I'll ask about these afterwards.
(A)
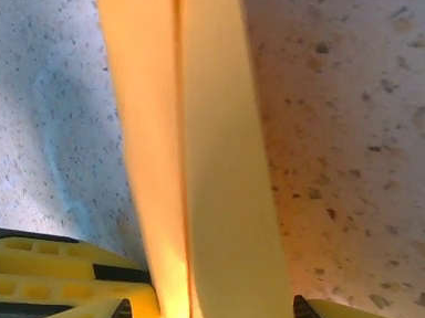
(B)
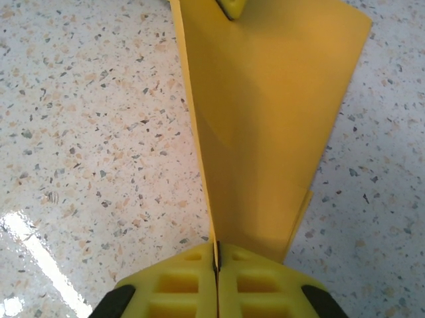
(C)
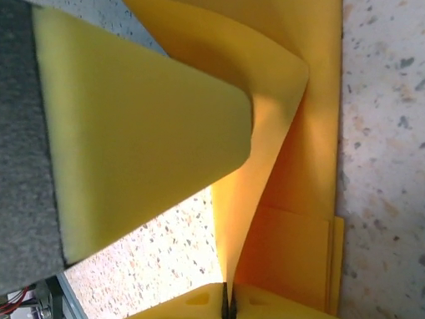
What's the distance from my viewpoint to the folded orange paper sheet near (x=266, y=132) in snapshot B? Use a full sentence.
The distance from the camera to the folded orange paper sheet near (x=266, y=132) in snapshot B comes out to 11.2 centimeters.

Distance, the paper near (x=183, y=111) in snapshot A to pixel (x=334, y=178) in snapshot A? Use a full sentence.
Measured in 3D, the distance from the paper near (x=183, y=111) in snapshot A to pixel (x=334, y=178) in snapshot A is 4.0 centimeters.

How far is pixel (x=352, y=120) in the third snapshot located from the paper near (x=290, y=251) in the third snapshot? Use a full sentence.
The distance separating pixel (x=352, y=120) in the third snapshot and the paper near (x=290, y=251) in the third snapshot is roughly 3.7 centimeters.

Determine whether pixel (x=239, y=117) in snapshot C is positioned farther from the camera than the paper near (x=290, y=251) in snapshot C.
Nope

